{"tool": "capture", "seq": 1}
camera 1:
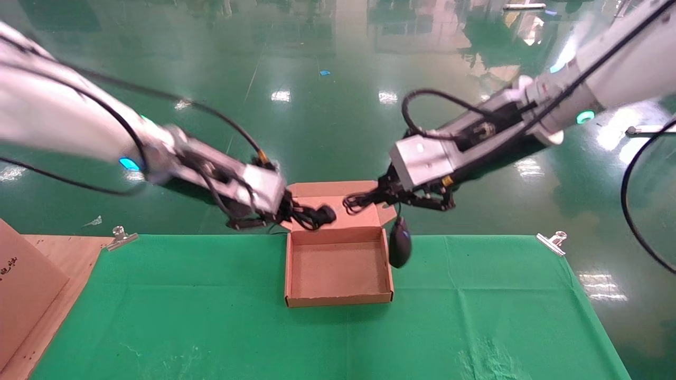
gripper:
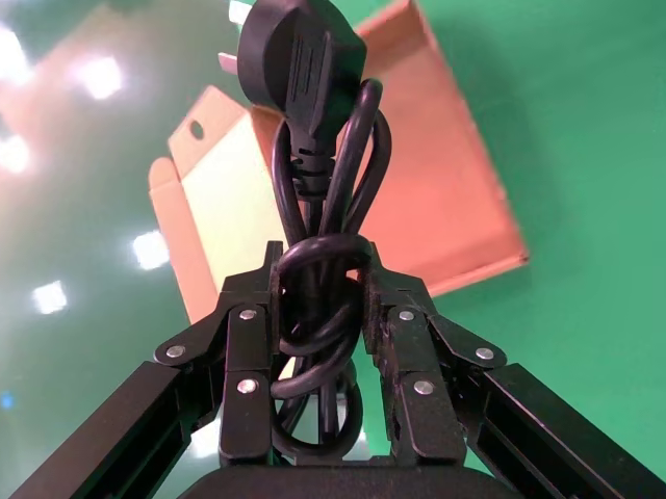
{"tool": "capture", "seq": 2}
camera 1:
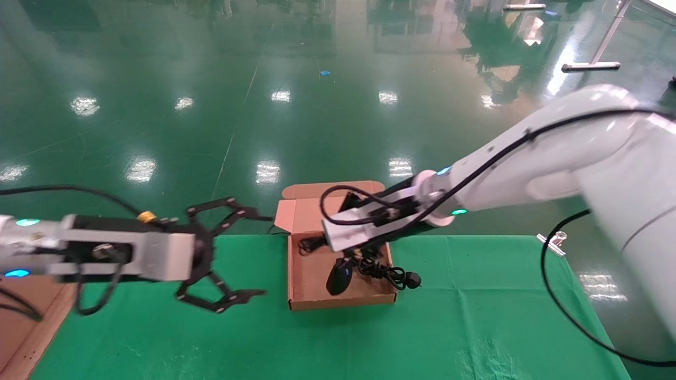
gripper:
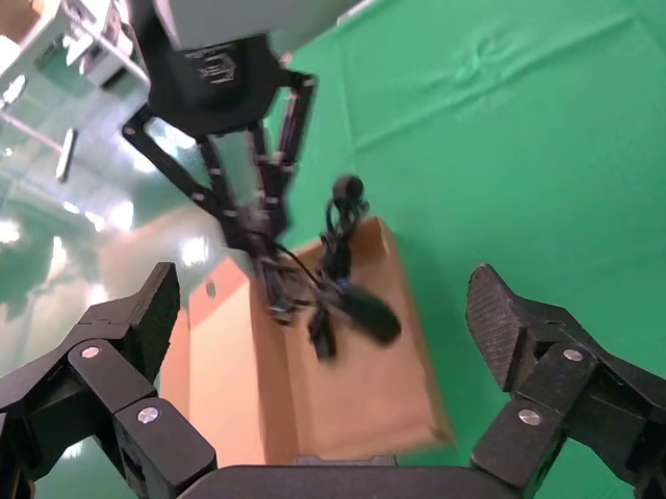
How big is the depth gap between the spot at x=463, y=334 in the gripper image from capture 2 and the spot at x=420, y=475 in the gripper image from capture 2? 36.6 centimetres.
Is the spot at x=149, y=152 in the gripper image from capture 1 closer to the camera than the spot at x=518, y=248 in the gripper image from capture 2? No.
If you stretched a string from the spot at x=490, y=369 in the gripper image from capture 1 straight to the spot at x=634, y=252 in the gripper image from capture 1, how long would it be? 31.1 centimetres.
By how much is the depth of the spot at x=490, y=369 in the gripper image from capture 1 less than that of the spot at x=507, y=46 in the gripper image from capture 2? 42.6 centimetres.
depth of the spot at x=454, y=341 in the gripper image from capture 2 44.1 centimetres.
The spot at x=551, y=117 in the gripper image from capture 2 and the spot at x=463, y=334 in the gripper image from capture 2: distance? 23.7 centimetres.
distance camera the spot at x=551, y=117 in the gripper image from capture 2 47.6 centimetres.
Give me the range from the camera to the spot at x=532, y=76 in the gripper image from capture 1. 37.4 centimetres.
